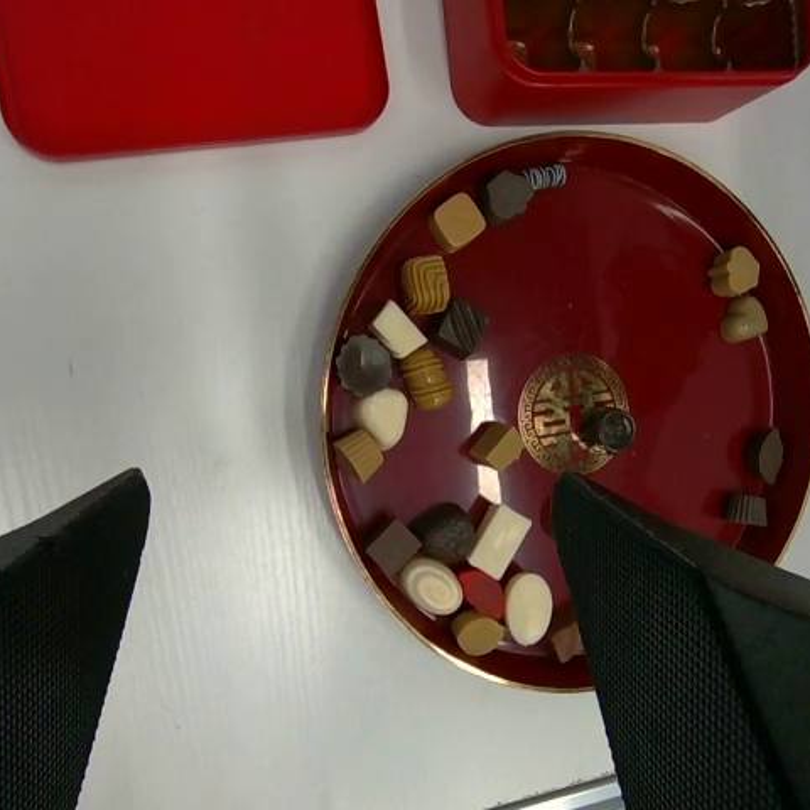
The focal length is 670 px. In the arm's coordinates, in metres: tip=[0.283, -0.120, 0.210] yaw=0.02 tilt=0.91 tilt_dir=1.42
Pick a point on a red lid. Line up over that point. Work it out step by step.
Red lid: at (98, 76)
Going straight down, the gripper lands at: (266, 448)
Offset right in the picture ≈ -0.082 m
Offset up in the picture ≈ 0.178 m
Picture right, in the arm's axes = (cos(yaw), sin(yaw)) = (cos(0.02), sin(0.02)) = (1.000, 0.020)
Picture up, in the arm's axes = (-sin(yaw), cos(yaw)) = (-0.020, 1.000)
Move = offset right × picture right + offset up × picture up = -0.082 × (1.000, 0.020) + 0.178 × (-0.020, 1.000) = (-0.086, 0.176) m
New position = tip + move = (0.283, -0.120) + (-0.086, 0.176) = (0.197, 0.056) m
Length of the move = √((-0.086)² + 0.176²) = 0.196 m
Already lined up (within 0.02 m)? 0.196 ≥ 0.02, so no
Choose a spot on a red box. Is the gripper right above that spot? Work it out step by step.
Red box: at (495, 88)
Going straight down, the gripper lands at: (266, 448)
Offset right in the picture ≈ 0.107 m
Offset up in the picture ≈ 0.179 m
Picture right, in the arm's axes = (cos(yaw), sin(yaw)) = (cos(0.02), sin(0.02)) = (1.000, 0.020)
Picture up, in the arm's axes = (-sin(yaw), cos(yaw)) = (-0.020, 1.000)
Move = offset right × picture right + offset up × picture up = 0.107 × (1.000, 0.020) + 0.179 × (-0.020, 1.000) = (0.103, 0.181) m
New position = tip + move = (0.283, -0.120) + (0.103, 0.181) = (0.386, 0.061) m
Length of the move = √(0.103² + 0.181²) = 0.208 m
Lined up (within 0.02 m)? 0.208 ≥ 0.02, so no
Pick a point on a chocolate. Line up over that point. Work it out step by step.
Chocolate: at (461, 328)
Going straight down, the gripper lands at: (266, 448)
Offset right in the picture ≈ 0.097 m
Offset up in the picture ≈ 0.062 m
Picture right, in the arm's axes = (cos(yaw), sin(yaw)) = (cos(0.02), sin(0.02)) = (1.000, 0.020)
Picture up, in the arm's axes = (-sin(yaw), cos(yaw)) = (-0.020, 1.000)
Move = offset right × picture right + offset up × picture up = 0.097 × (1.000, 0.020) + 0.062 × (-0.020, 1.000) = (0.096, 0.064) m
New position = tip + move = (0.283, -0.120) + (0.096, 0.064) = (0.379, -0.056) m
Length of the move = √(0.096² + 0.064²) = 0.115 m
Already lined up (within 0.02 m)? 0.115 ≥ 0.02, so no
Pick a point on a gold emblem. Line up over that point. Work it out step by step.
Gold emblem: at (567, 387)
Going straight down, the gripper lands at: (266, 448)
Offset right in the picture ≈ 0.168 m
Offset up in the picture ≈ 0.034 m
Picture right, in the arm's axes = (cos(yaw), sin(yaw)) = (cos(0.02), sin(0.02)) = (1.000, 0.020)
Picture up, in the arm's axes = (-sin(yaw), cos(yaw)) = (-0.020, 1.000)
Move = offset right × picture right + offset up × picture up = 0.168 × (1.000, 0.020) + 0.034 × (-0.020, 1.000) = (0.167, 0.037) m
New position = tip + move = (0.283, -0.120) + (0.167, 0.037) = (0.450, -0.083) m
Length of the move = √(0.167² + 0.037²) = 0.171 m
Already lined up (within 0.02 m)? 0.171 ≥ 0.02, so no
